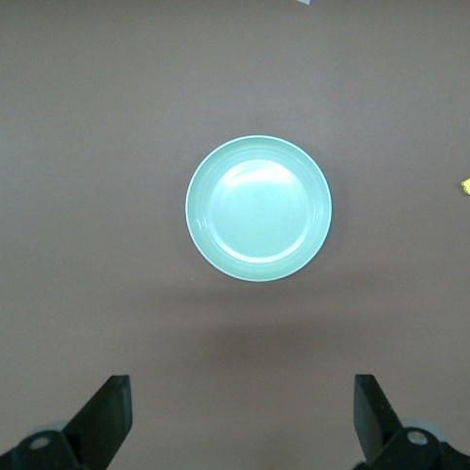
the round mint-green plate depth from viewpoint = 53.1cm.
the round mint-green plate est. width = 19.6cm.
